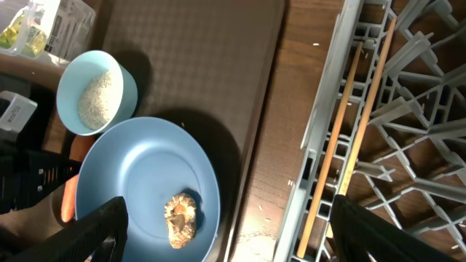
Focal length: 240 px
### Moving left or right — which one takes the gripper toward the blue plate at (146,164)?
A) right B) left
B

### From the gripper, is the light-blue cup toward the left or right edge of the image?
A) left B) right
A

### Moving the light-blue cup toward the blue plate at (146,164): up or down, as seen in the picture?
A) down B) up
A

